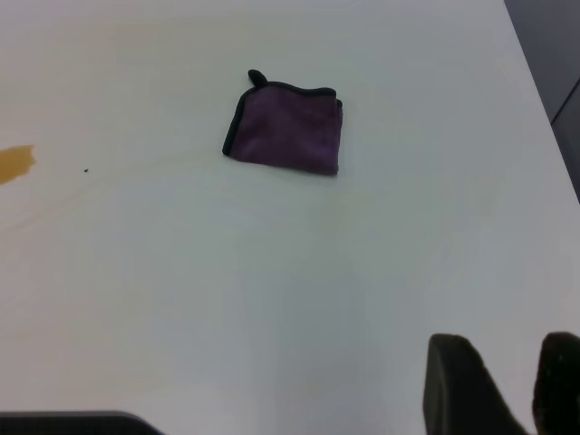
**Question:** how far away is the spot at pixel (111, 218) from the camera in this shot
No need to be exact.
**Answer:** around 22 inches

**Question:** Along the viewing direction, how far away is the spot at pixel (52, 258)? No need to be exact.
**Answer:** around 21 inches

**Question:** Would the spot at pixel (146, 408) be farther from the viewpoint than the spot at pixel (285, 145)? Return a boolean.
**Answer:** false

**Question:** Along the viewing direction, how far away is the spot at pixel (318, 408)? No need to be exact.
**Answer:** around 18 inches

